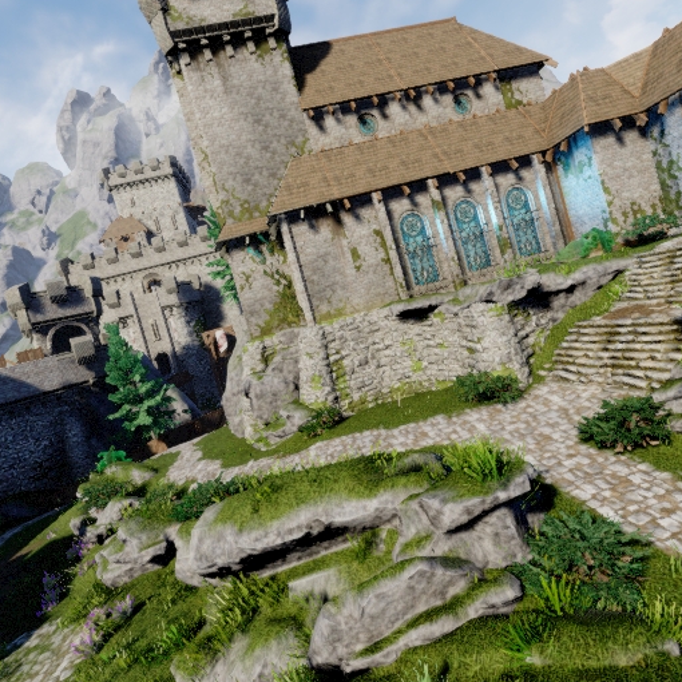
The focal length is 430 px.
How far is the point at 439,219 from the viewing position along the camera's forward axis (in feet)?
70.0

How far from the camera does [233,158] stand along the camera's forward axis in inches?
915

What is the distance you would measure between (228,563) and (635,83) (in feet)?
86.9

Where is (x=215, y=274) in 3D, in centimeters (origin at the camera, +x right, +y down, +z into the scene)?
(-1008, -549, 3464)

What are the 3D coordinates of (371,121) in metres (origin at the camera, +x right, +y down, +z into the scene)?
(1.78, -12.92, 24.16)

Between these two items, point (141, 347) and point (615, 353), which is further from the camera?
point (141, 347)

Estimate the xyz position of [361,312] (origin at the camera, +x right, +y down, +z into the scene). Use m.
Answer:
(1.07, -1.53, 21.49)

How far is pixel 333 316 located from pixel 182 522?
1085cm

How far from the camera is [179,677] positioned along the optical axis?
1078 centimetres

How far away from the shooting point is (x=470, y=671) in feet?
20.0

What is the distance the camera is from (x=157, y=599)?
13655 millimetres

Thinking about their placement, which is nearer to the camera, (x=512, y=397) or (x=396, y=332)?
(x=512, y=397)

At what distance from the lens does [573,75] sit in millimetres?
21618

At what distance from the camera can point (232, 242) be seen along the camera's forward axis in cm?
2348

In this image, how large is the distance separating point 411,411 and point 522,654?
1174cm

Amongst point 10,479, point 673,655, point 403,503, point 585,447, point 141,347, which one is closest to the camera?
point 673,655

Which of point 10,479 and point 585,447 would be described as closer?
point 585,447

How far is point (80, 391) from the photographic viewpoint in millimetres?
35331

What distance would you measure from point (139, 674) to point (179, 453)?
15.1m

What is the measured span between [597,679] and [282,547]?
7.11 metres

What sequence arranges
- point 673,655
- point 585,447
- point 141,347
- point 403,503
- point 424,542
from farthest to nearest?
point 141,347 > point 585,447 > point 403,503 > point 424,542 > point 673,655

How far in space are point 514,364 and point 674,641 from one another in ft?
37.8

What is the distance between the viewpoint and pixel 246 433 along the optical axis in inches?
906
